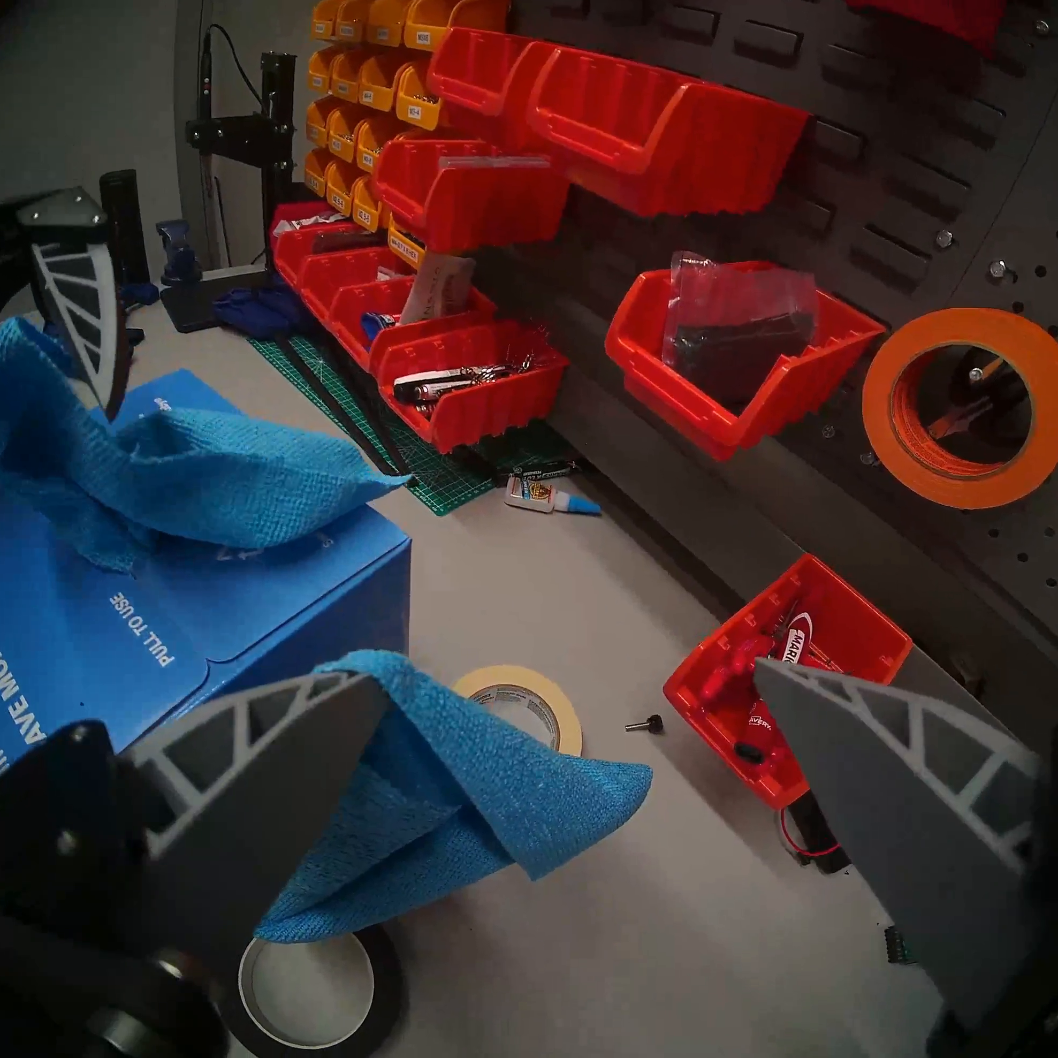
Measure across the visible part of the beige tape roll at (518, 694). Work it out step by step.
Real size ≈ 9.6 cm
Edge pixels: (475, 670), (581, 731)
Size in pixels = √((581 − 475)² + (731 − 670)²) = 122 px
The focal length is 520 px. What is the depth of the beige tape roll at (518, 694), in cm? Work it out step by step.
Distance = focal length × real size / size in pixels = 520 × 9.6 / 122 = 40.9 cm
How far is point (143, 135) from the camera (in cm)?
146.3
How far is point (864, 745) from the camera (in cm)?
7.3
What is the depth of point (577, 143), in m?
0.266
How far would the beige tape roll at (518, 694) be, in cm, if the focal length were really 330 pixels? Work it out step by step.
Distance = focal length × real size / size in pixels = 330 × 9.6 / 122 = 26.0 cm
